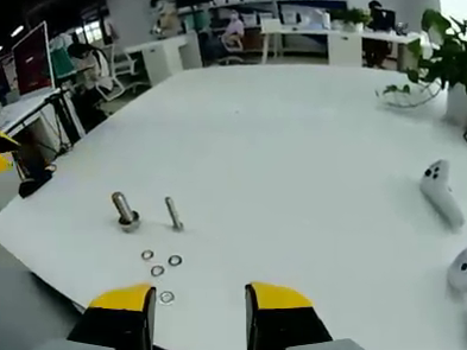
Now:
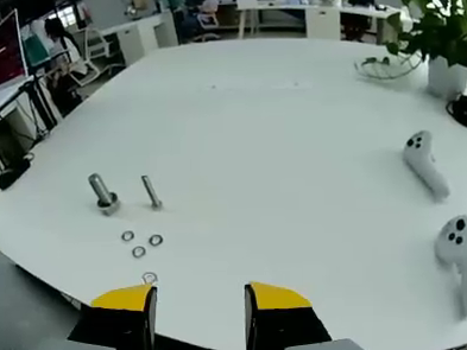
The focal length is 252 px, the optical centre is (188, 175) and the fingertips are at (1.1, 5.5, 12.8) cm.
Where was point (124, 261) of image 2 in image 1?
[142, 279]
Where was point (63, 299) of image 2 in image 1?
[74, 308]
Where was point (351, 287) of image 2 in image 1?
[363, 312]
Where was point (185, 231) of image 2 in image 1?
[205, 252]
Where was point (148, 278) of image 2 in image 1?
[165, 297]
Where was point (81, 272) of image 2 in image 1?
[97, 285]
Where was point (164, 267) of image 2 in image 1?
[182, 287]
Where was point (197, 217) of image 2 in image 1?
[217, 240]
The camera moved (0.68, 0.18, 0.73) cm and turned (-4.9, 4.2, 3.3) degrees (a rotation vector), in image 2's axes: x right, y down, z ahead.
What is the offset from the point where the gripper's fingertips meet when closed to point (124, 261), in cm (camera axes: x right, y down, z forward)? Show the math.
Match in image 1: (142, 279)
Lens distortion: small
Corrected for the turn = (142, 279) rotated by (4.9, -4.2, -3.3) degrees = (130, 259)
Disparity in x = 130 - 124 = 6 px, too small to triangulate
Depth by eye ≈ 30.8 cm
Right of the camera ≈ -8.5 cm
Down from the camera ≈ 11.3 cm
Offset = (right, down, depth) - fingertips = (-8.5, 11.3, 30.8) - (1.1, 5.5, 12.8) = (-9.6, 5.8, 18.0) cm
Would closing now pinch that exact spot? no
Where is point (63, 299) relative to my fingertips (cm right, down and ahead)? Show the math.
Match in image 1: (74, 308)
Lens distortion: too large to triangulate
Depth by eye ≈ 28.6 cm
Right of the camera ≈ -17.3 cm
Down from the camera ≈ 17.2 cm
Offset = (right, down, depth) - fingertips = (-17.3, 17.2, 28.6) - (1.1, 5.5, 12.8) = (-18.4, 11.7, 15.8) cm
Would closing now pinch that exact spot? no
